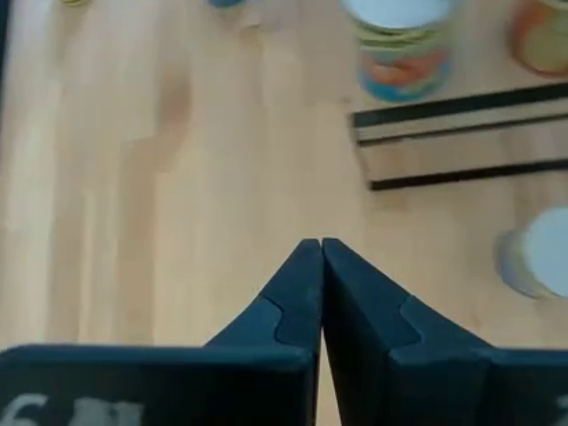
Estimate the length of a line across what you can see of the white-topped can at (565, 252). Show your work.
True size ≈ 6.3 cm
Edges: (565, 207), (565, 297)
Size in pixels = 297 − 207 = 90 px
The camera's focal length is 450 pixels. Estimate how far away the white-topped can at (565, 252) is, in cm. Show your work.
Depth = focal length × true size / size in pixels = 450 × 6.3 / 90 = 31.5 cm
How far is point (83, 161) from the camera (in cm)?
55.9
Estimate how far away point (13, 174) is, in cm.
58.2
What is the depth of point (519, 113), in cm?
27.6
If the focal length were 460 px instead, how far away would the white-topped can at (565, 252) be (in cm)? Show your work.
Depth = focal length × true size / size in pixels = 460 × 6.3 / 90 = 32.2 cm
